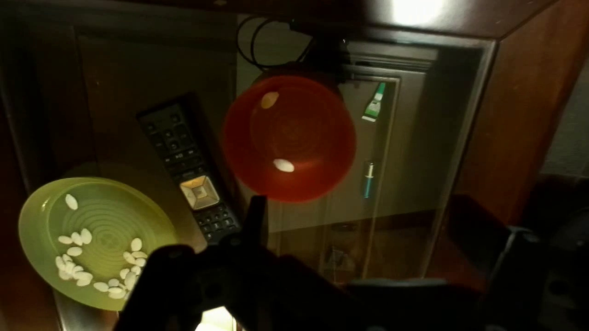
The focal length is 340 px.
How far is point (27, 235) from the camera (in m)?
0.387
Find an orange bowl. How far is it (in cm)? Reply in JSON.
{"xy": [294, 133], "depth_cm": 33.8}
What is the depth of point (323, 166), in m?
0.339
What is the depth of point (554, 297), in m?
0.113
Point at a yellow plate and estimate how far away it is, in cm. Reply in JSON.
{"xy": [111, 214], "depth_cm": 39.1}
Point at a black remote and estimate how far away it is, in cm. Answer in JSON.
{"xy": [186, 165], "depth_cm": 33.6}
